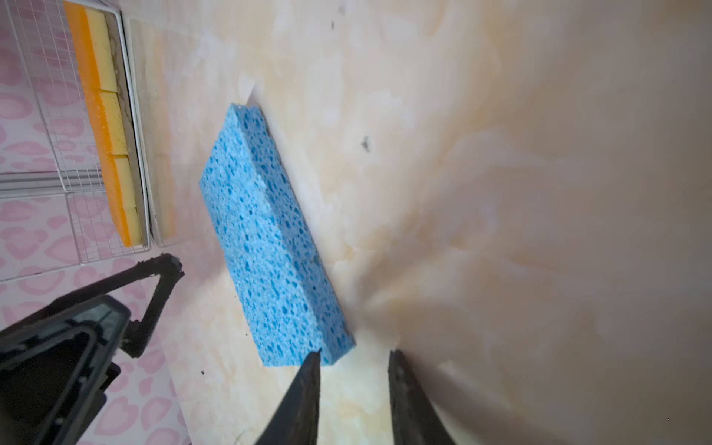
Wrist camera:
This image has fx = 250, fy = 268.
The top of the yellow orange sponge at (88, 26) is 3.3 centimeters above the table.
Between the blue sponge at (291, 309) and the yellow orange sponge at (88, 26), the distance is 35.2 centimeters.
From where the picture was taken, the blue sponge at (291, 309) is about 11.4 centimeters away.
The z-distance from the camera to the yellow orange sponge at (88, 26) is 24.9 centimeters.
